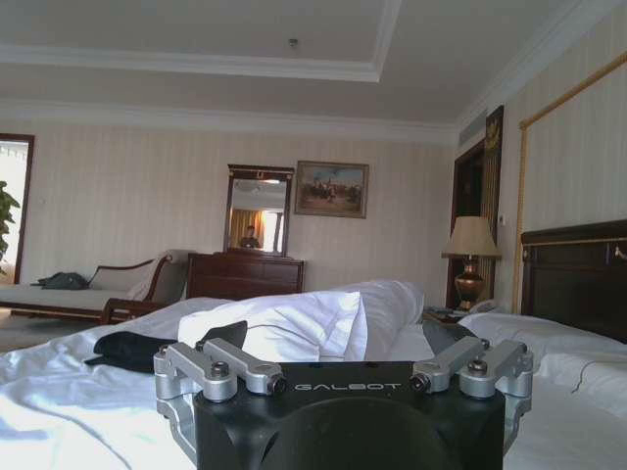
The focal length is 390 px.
Pick the nearer of the spot at pixel (160, 59) and the spot at pixel (415, 195).
Should be the spot at pixel (160, 59).
How big is the depth gap between the spot at pixel (233, 230) and the spot at pixel (556, 293) (m)?
2.09 m.
Tell me how far it is between the spot at pixel (107, 82) and the spot at pixel (489, 49). (in m)
The distance is about 3.33 m.
Along the viewing direction, how far away is the spot at pixel (489, 49) (m)?
I'd say 2.69 m.
distance camera the spot at pixel (69, 117)
(in m)
It's roughly 4.30 m from the lens.
What's the camera depth reading for the spot at pixel (107, 82) (m)?
The depth is 3.64 m.
Straight-line distance, the spot at pixel (556, 293) to the spot at pixel (160, 59) (m)?
Looks like 3.44 m.
